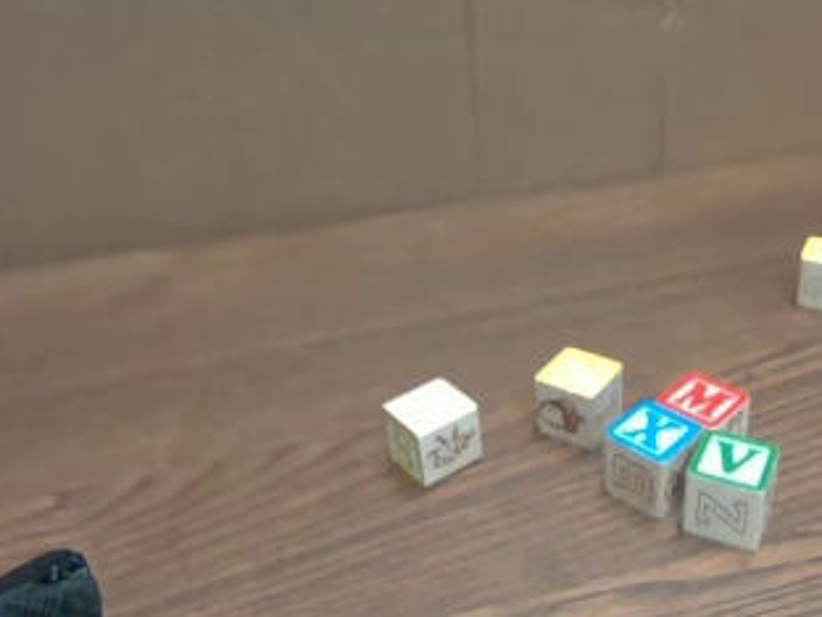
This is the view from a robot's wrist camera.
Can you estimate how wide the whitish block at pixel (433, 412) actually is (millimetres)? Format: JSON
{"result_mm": 42}
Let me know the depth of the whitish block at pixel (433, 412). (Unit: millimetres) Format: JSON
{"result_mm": 362}
